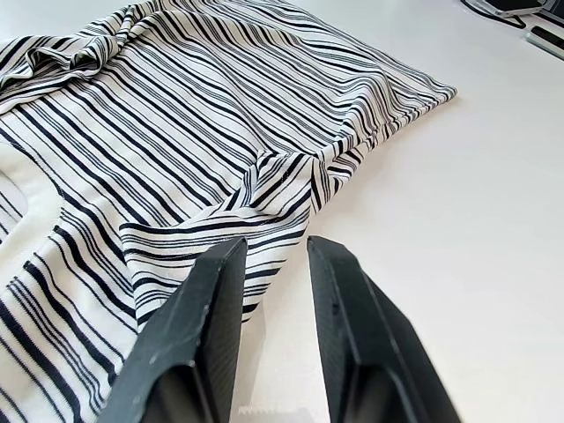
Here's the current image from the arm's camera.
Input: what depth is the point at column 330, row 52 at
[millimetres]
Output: Approximately 304 millimetres.
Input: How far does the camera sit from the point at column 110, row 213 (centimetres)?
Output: Somewhere near 16.4 centimetres.
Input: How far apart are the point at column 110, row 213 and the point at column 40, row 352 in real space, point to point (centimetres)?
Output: The distance is about 7.9 centimetres.
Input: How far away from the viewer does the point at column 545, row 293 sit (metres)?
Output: About 0.180 metres.
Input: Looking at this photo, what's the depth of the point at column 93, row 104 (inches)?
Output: Around 8.6 inches.
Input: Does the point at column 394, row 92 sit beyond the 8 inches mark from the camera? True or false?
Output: true
